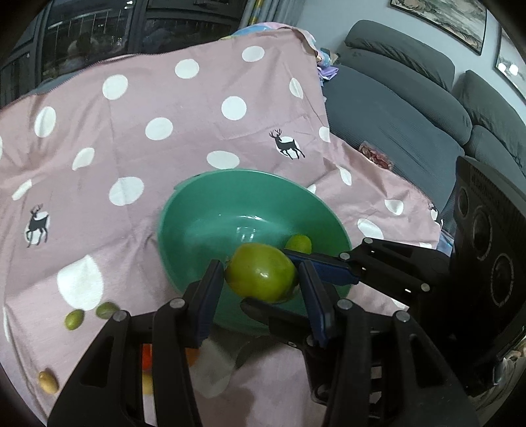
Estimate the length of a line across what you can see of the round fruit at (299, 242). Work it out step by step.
True span ≈ 3.2 cm
Edge pixels: (288, 240), (311, 246)
Span in the image = √((311 − 288)² + (246 − 240)²) = 24 px
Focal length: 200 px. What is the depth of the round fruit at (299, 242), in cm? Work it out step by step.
Depth = focal length × true span / span in the image = 200 × 3.2 / 24 = 26.7 cm
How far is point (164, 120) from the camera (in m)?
0.408
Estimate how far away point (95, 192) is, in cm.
26.2
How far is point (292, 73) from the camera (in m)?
0.483
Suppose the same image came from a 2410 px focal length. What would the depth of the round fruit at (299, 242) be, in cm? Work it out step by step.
Depth = focal length × true span / span in the image = 2410 × 3.2 / 24 = 321.3 cm
